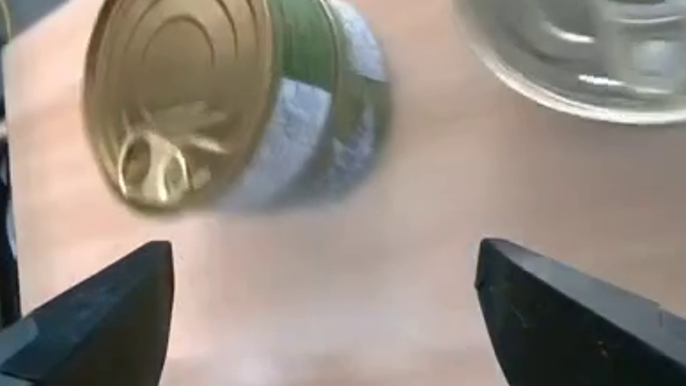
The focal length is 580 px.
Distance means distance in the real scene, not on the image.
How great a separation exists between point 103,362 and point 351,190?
141mm

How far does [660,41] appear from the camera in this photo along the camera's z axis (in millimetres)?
120

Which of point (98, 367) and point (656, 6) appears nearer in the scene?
point (98, 367)

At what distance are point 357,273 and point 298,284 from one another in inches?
1.02

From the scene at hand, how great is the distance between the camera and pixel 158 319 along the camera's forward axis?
0.092m

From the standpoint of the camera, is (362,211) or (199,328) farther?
(199,328)

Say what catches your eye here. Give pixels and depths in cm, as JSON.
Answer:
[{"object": "gold tin", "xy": [215, 77], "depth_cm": 15.5}]

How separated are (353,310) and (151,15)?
121mm

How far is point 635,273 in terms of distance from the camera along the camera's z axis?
0.162m

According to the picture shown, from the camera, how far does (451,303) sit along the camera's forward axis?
0.188 m

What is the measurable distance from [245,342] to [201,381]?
3.2 cm

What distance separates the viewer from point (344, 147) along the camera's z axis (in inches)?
7.07

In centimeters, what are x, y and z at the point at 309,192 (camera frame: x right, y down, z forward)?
(-1.2, 0.0, 19.5)

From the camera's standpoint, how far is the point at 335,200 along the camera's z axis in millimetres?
209

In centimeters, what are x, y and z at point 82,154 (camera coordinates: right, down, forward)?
(-13.9, -2.0, 29.2)

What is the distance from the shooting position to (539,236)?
0.174 metres

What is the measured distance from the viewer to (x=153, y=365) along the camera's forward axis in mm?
91
